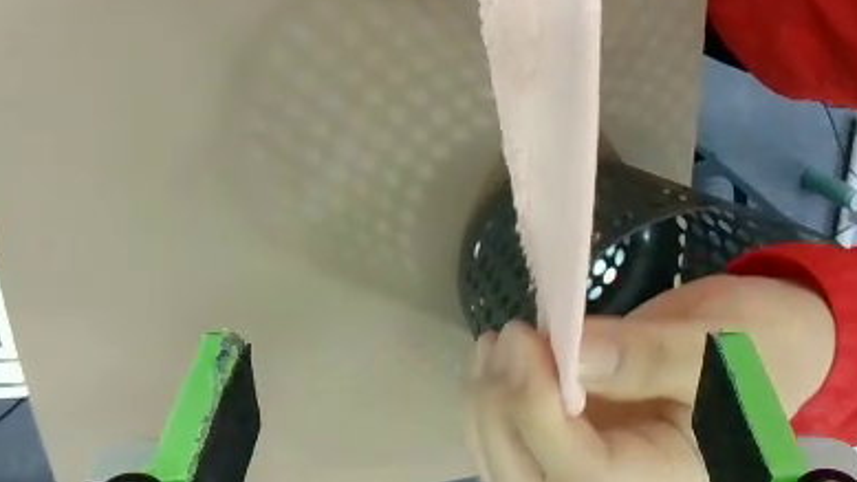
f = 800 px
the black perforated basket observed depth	672 millimetres
